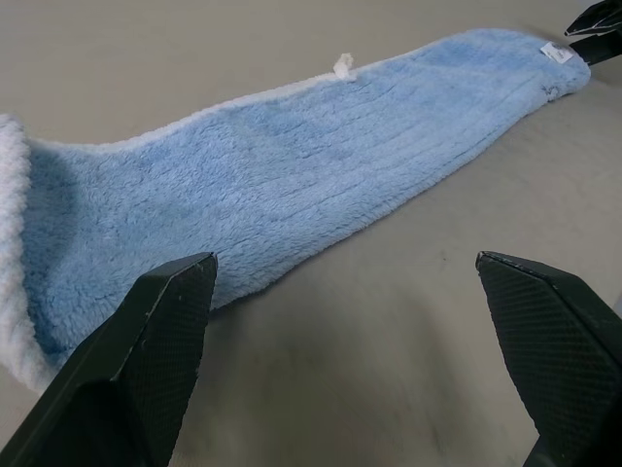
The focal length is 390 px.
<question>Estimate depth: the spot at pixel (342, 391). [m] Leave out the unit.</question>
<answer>0.137</answer>
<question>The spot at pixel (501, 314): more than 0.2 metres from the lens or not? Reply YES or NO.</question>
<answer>NO.</answer>
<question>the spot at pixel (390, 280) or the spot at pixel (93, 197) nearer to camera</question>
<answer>spot at pixel (93, 197)</answer>
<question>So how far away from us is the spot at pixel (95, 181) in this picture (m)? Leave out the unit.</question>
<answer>0.128</answer>
